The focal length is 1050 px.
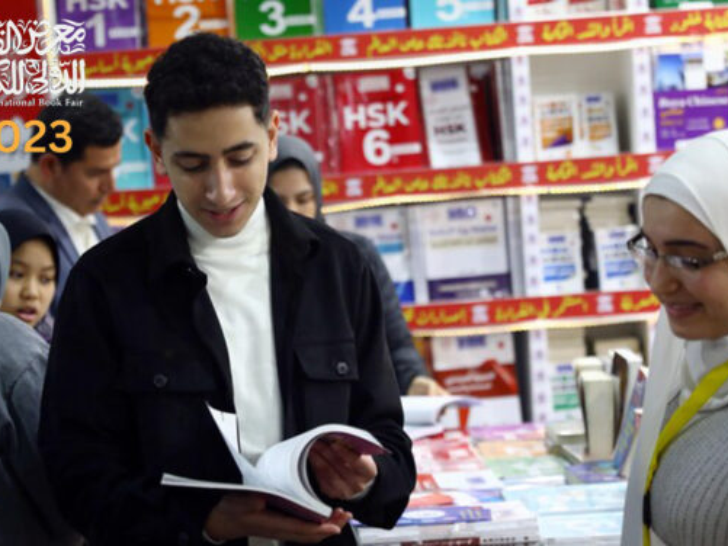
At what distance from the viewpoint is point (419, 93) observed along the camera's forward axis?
4471 millimetres

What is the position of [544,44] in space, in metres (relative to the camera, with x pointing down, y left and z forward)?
(-0.91, -0.71, 4.16)

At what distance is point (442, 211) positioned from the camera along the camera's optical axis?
4464mm

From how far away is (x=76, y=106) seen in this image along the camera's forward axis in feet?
10.7

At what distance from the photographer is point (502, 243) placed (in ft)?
14.6

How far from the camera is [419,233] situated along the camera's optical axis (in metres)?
4.46

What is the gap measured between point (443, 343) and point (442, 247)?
408mm

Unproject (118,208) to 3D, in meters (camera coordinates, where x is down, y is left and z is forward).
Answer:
(-0.26, 0.98, 4.18)

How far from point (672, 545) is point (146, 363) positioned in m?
0.89

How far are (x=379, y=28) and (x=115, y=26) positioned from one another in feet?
3.60

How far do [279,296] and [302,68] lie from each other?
2770mm

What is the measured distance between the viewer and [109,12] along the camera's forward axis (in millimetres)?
4338

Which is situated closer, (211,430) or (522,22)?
(211,430)

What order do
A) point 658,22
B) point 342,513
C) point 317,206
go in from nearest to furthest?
point 342,513
point 317,206
point 658,22

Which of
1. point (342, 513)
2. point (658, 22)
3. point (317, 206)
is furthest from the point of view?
point (658, 22)

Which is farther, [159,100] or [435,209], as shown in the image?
[435,209]

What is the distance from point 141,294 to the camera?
60.2 inches

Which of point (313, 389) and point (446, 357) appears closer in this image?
point (313, 389)

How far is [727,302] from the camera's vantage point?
5.28 feet

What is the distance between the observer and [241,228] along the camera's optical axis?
160 centimetres

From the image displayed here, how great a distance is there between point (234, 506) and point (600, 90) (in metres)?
3.64

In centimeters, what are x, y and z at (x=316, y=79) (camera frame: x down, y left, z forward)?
(-81, 20, 438)

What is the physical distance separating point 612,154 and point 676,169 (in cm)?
278
